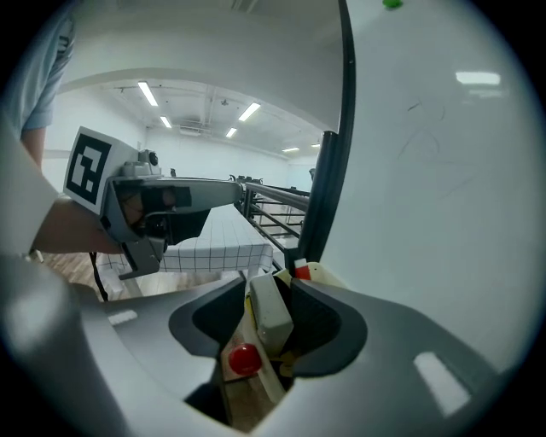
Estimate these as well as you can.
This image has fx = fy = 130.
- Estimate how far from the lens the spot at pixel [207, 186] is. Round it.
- 12 centimetres
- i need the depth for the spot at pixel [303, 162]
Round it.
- 555 centimetres
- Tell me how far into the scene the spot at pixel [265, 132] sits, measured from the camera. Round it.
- 484 centimetres
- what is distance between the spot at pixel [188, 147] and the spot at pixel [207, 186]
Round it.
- 628 centimetres
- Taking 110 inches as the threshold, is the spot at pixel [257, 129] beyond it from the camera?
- yes
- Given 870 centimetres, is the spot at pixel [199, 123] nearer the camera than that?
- yes
